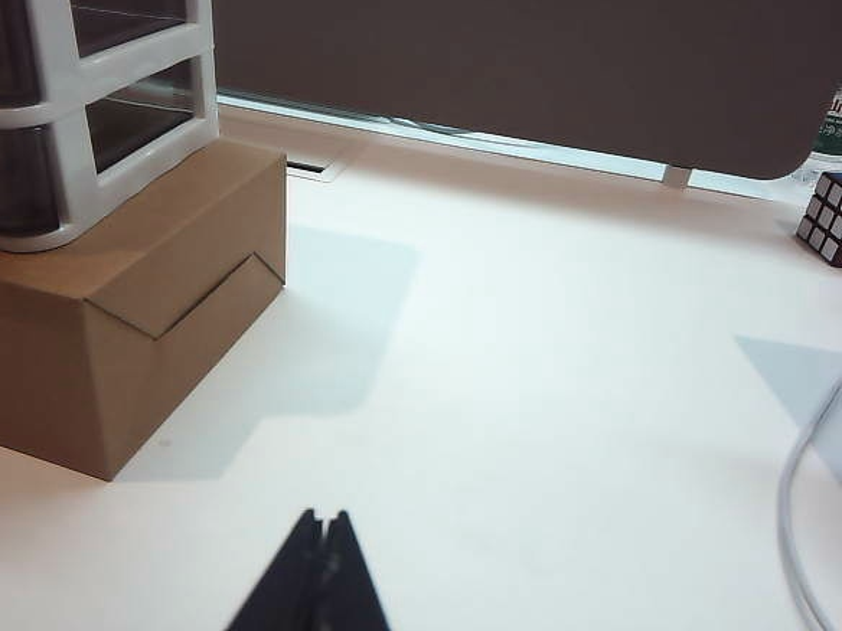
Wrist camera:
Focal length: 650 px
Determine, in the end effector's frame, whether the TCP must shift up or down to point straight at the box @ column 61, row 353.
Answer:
down
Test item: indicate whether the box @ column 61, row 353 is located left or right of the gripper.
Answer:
left
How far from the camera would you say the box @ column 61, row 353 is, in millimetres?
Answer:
250 millimetres
